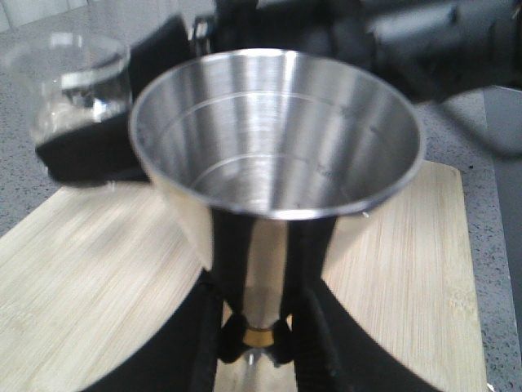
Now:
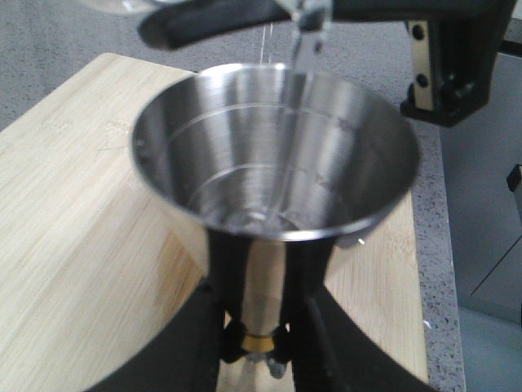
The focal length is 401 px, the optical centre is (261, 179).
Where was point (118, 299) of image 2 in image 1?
hidden
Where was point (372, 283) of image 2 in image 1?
[433, 341]
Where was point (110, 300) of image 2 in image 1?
hidden
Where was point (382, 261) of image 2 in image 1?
[443, 318]
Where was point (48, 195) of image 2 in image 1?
[120, 236]
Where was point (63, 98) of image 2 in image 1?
hidden
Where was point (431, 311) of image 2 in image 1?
[494, 374]
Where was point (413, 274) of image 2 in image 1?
[476, 334]
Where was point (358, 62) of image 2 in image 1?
hidden
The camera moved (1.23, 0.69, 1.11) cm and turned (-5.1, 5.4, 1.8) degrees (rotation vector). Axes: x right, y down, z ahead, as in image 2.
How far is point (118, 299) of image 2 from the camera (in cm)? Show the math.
Same point in image 1: hidden, so can't triangulate
Depth ≈ 19.4 cm
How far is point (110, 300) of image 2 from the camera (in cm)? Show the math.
Same point in image 1: hidden, so can't triangulate
Depth ≈ 19.3 cm
